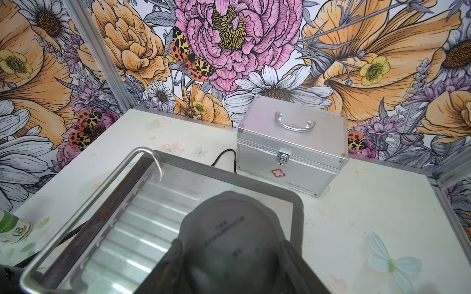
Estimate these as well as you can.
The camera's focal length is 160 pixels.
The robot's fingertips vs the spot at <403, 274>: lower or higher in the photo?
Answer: higher
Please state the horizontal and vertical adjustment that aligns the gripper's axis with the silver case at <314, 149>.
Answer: right 0.188 metres; down 0.072 metres
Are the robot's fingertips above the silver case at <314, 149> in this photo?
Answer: no
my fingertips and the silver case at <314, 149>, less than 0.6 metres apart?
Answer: yes
